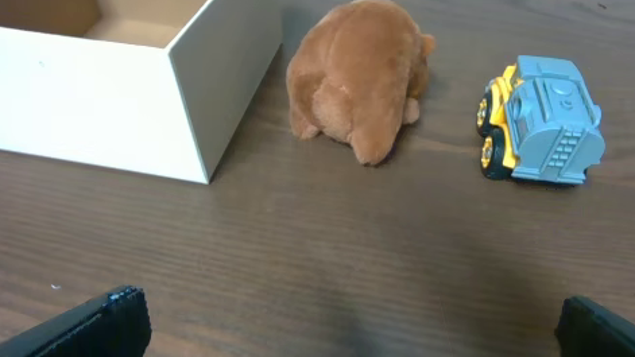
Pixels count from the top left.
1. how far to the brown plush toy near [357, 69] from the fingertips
202 mm, roughly.
